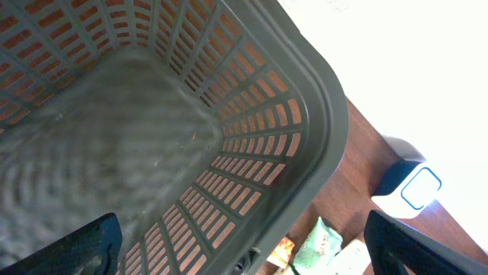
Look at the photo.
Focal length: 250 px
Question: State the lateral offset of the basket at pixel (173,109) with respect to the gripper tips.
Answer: 0.121 metres left

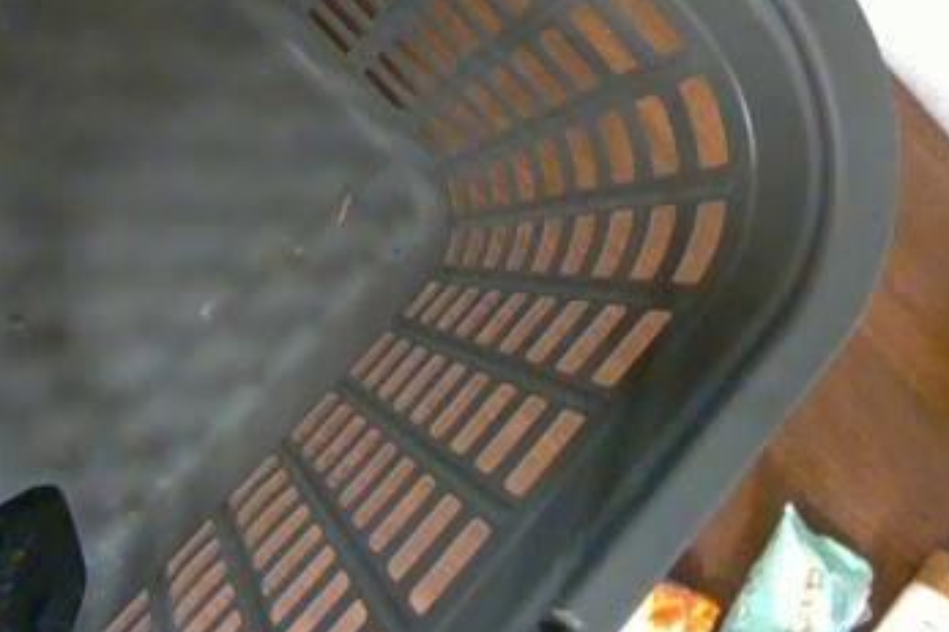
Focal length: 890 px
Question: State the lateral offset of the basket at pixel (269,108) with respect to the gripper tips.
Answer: 0.121 metres left

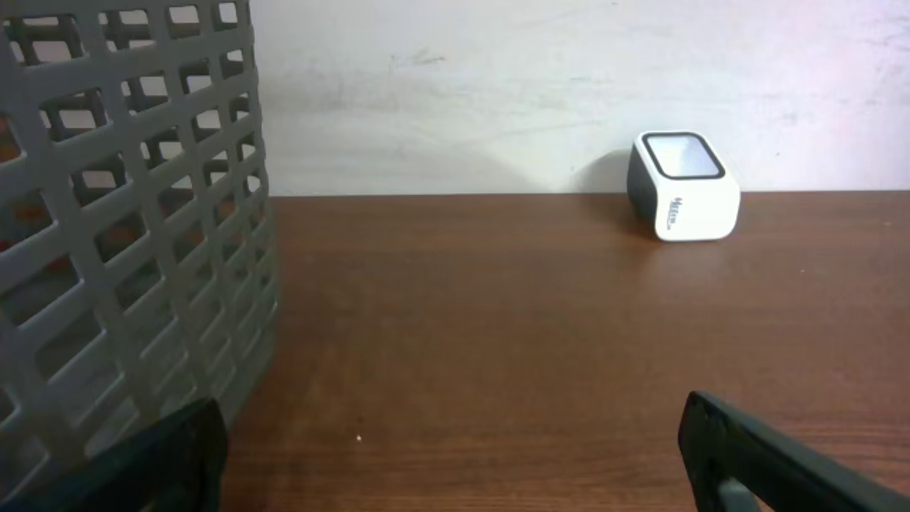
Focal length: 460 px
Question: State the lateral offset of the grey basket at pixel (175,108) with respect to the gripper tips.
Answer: 0.116 metres left

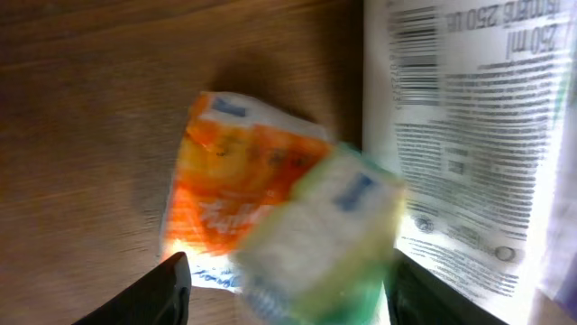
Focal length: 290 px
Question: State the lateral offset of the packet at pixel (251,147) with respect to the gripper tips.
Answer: 0.011 metres left

